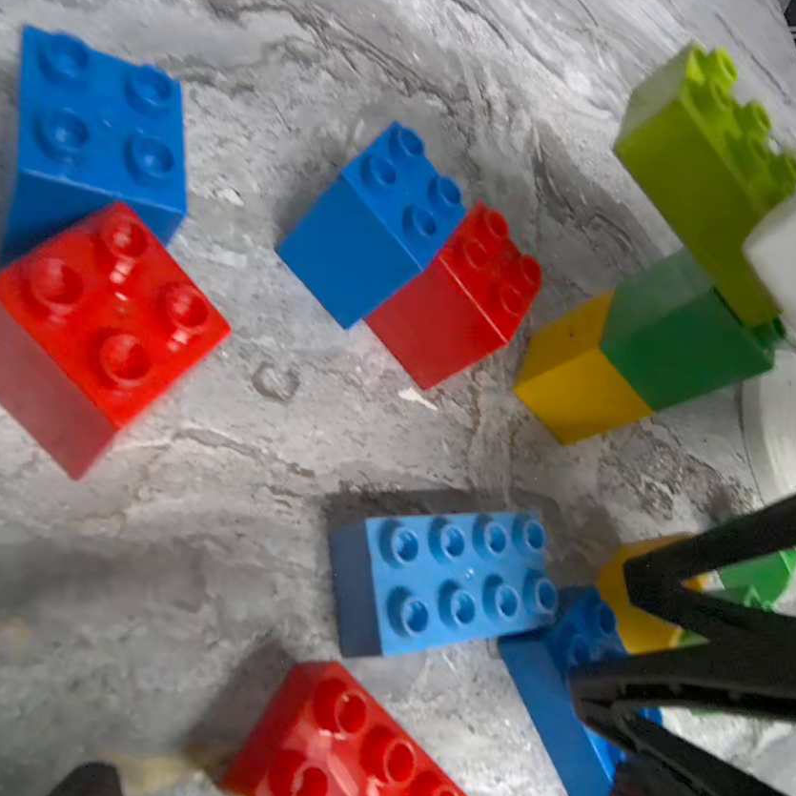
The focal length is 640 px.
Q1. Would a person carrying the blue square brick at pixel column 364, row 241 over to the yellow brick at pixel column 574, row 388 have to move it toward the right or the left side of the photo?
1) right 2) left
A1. 1

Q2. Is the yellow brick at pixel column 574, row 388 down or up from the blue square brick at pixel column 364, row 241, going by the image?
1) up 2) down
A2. 2

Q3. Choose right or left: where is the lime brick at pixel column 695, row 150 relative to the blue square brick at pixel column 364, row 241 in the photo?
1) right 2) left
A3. 1

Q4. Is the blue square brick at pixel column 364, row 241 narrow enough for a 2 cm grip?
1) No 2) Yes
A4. 1

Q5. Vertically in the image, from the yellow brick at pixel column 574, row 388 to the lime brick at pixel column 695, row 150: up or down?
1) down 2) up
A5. 2

